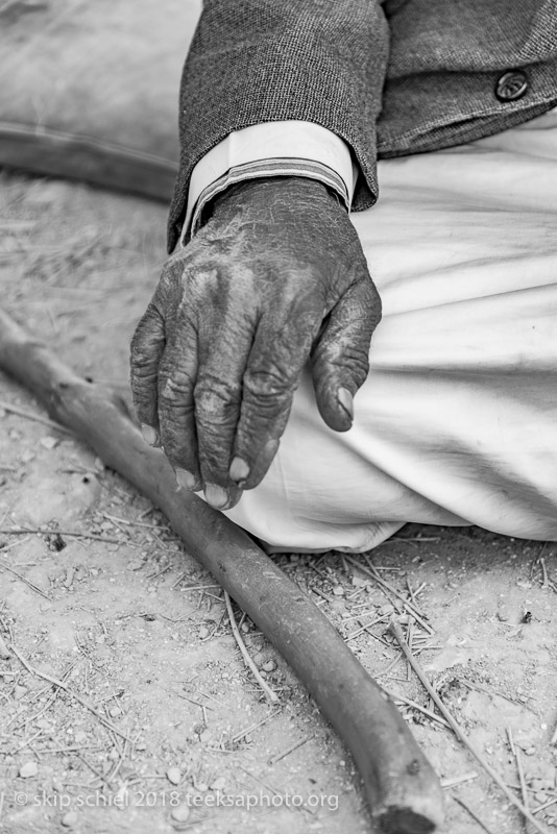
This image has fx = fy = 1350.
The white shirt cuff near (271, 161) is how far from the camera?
72.5 centimeters
